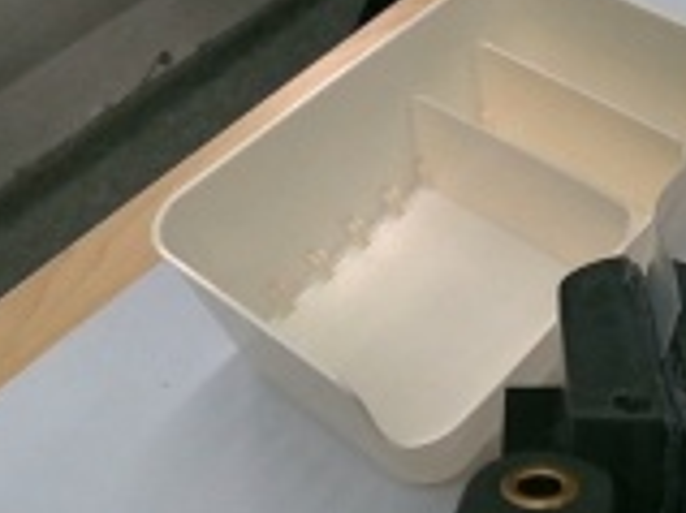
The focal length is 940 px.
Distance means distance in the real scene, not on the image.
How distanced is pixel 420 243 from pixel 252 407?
11.3cm

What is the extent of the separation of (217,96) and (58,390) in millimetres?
1151

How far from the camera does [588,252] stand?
420mm

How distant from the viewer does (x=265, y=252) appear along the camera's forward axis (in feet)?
1.43

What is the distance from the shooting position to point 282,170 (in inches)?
16.73

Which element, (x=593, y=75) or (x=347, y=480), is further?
(x=593, y=75)

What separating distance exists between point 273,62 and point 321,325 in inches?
47.37

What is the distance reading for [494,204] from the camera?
0.46 meters

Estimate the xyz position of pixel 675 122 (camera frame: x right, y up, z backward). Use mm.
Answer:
(163, 67, -441)

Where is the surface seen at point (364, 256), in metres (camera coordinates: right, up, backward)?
(0.013, 0.000, -0.472)

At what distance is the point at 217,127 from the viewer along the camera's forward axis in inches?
60.05

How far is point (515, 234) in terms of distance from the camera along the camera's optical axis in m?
0.46

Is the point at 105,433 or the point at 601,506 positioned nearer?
the point at 601,506

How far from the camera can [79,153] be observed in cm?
154.8

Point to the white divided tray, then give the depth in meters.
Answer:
[364, 230], 0.475 meters

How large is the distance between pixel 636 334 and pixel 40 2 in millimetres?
1884

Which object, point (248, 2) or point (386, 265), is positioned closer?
point (386, 265)

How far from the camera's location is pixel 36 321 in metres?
0.52
